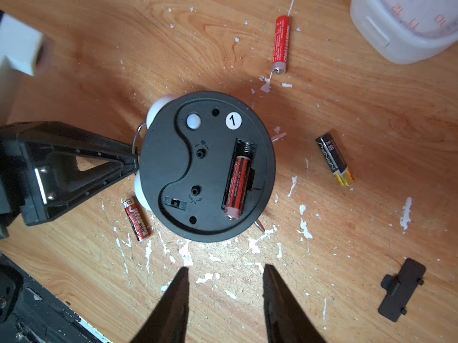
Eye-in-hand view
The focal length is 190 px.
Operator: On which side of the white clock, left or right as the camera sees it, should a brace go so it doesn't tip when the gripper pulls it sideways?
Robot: Left.
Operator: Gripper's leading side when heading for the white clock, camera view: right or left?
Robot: Right.
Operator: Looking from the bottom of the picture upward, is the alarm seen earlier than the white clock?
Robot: Yes.
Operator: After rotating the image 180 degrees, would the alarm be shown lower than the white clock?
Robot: No.
